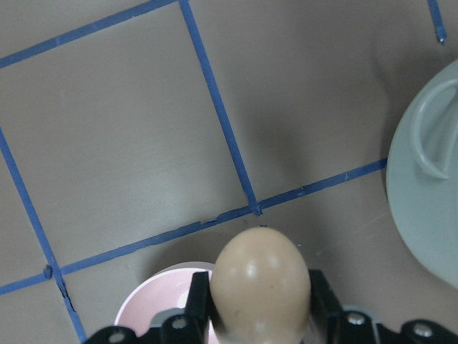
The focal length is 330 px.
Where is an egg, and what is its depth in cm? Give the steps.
Pixel: (260, 282)
Edges: (210, 285), (310, 285)
Size in pixels = 310 - 210 = 100 px
Actual size ≈ 4.3 cm
Depth = focal length × actual size / size in pixels = 330 × 4.3 / 100 = 14.2 cm
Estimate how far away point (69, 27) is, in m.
0.349
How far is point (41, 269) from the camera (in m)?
0.376
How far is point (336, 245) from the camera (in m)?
0.372
